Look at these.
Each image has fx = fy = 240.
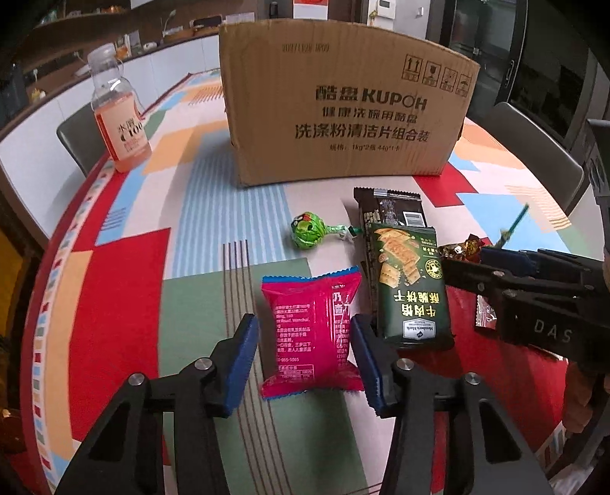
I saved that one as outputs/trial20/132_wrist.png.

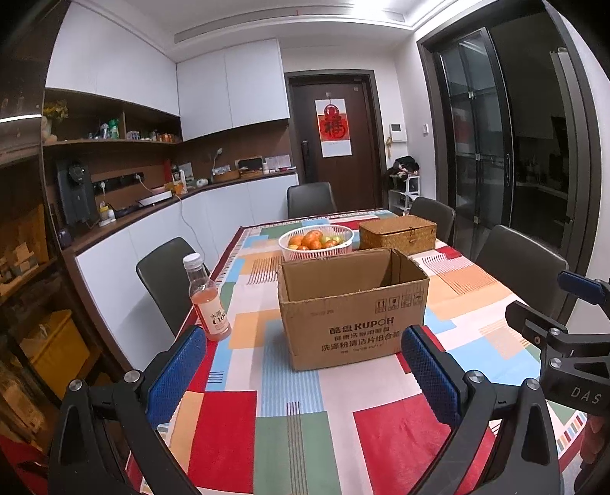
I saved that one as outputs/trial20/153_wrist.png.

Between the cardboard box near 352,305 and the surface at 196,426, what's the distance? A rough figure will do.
That's roughly 317 mm.

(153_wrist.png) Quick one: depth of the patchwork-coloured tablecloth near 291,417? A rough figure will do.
289 mm.

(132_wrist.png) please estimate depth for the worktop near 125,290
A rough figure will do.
Somewhere near 146 mm.

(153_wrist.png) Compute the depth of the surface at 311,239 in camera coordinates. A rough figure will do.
807 mm.

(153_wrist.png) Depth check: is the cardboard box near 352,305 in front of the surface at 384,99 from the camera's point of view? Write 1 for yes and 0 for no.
1

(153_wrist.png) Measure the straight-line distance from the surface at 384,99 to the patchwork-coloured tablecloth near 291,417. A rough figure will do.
Just about 2757 mm.

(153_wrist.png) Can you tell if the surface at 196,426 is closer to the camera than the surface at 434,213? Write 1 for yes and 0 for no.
1

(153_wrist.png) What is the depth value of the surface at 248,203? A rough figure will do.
The depth is 2117 mm.

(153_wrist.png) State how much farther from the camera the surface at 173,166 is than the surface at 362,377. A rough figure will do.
Something like 1810 mm.

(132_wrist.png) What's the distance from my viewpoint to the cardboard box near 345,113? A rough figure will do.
Depth: 170 mm.

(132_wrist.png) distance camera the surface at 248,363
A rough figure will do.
Somewhere near 92 mm.

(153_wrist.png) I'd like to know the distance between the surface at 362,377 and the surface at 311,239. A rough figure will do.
roughly 529 mm

